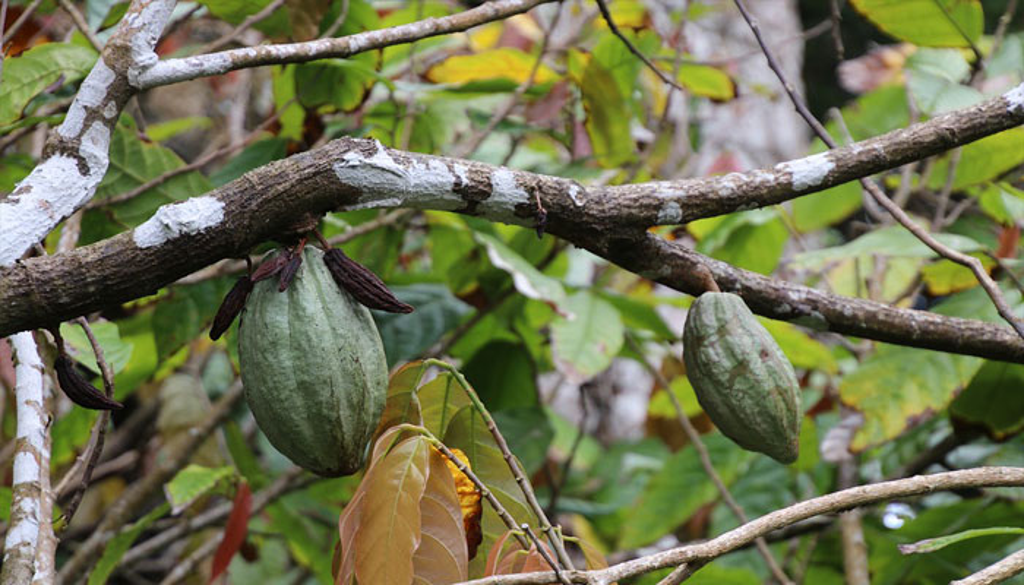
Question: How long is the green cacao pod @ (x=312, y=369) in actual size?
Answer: Probably 15.3 centimetres.

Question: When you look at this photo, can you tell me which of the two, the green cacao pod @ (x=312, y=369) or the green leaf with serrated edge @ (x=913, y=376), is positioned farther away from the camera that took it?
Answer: I'd go with the green leaf with serrated edge.

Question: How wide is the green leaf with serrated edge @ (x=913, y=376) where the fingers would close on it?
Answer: That'd be about 8.6 centimetres.

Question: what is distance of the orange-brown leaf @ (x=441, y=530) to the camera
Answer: I'd estimate 113.1 centimetres.

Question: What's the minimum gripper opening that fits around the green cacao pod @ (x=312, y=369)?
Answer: I'd estimate 9.5 centimetres.

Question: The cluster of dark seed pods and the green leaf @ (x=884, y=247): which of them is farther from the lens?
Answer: The green leaf, I'd say.

